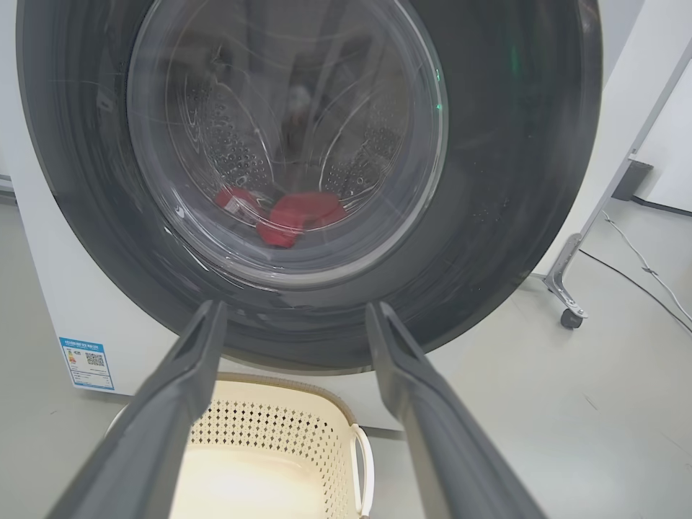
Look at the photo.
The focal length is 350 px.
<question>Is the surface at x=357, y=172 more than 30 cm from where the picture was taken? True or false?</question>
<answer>true</answer>
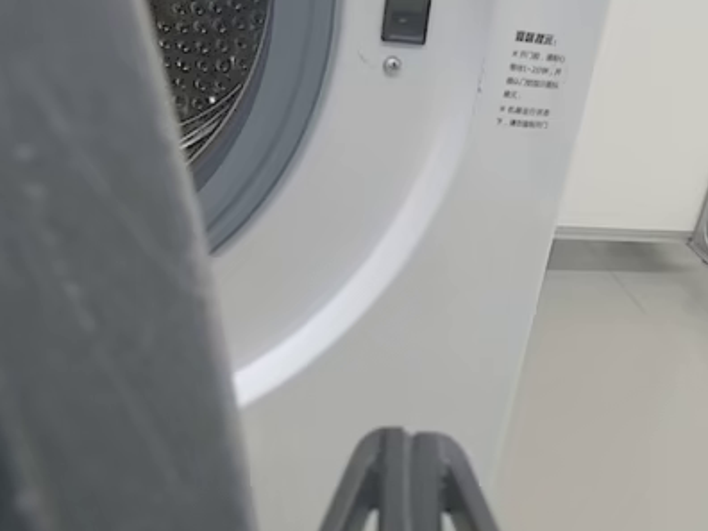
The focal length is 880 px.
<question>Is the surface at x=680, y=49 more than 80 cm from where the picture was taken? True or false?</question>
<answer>true</answer>
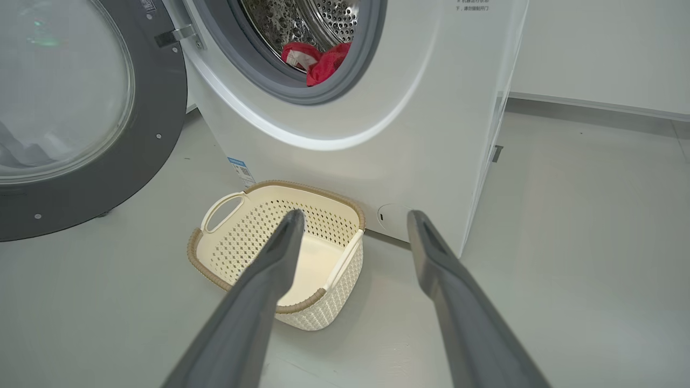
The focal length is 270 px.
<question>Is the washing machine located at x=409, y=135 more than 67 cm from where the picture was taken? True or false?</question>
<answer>false</answer>
